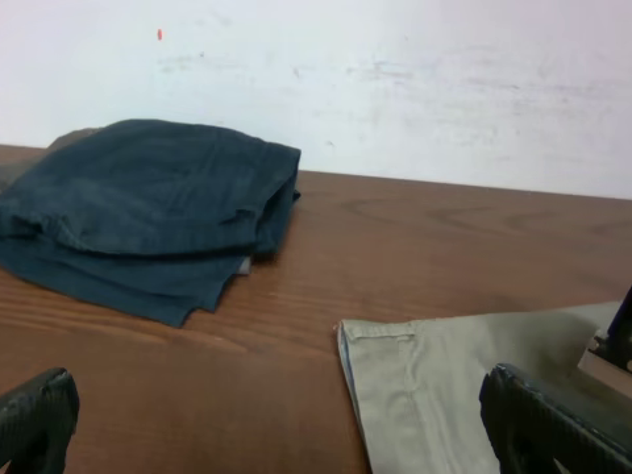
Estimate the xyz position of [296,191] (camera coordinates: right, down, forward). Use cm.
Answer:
(-2.5, -5.8, 54.5)

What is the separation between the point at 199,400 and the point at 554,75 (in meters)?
0.557

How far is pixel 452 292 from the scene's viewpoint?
1.343 feet

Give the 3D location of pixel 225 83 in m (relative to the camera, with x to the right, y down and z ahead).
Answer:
(-0.120, -0.203, 0.558)

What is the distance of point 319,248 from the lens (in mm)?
450

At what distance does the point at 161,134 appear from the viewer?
495mm

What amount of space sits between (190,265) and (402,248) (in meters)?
0.226

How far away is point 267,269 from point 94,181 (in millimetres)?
195

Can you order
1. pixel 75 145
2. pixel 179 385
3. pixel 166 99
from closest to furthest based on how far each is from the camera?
pixel 179 385 → pixel 75 145 → pixel 166 99

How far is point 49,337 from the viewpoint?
0.993 feet

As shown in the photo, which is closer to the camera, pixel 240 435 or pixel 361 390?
pixel 240 435

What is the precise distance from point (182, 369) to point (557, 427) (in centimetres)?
26.6

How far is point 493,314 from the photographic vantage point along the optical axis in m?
0.382

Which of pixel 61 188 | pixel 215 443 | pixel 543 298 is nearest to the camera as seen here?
pixel 215 443

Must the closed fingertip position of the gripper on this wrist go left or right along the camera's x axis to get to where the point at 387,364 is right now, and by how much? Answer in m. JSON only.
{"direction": "right", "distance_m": 0.061}

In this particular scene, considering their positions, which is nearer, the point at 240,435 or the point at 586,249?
the point at 240,435

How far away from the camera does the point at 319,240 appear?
46.2 cm

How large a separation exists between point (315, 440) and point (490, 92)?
1.593 feet

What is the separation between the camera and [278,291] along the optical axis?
0.381m

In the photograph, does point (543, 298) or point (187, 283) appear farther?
point (543, 298)

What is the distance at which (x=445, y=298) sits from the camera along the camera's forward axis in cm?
40.2

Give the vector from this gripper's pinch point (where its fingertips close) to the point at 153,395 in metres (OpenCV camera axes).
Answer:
(-0.099, 0.072, 0.180)

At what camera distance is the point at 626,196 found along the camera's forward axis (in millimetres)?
639

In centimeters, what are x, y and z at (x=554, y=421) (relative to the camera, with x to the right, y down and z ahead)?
(4.0, 3.1, 7.6)

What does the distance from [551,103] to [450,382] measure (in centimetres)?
42.8

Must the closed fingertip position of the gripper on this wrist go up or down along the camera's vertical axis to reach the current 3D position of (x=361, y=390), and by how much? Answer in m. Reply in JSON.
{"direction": "down", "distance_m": 0.072}

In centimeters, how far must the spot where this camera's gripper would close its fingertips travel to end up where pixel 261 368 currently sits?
22.2
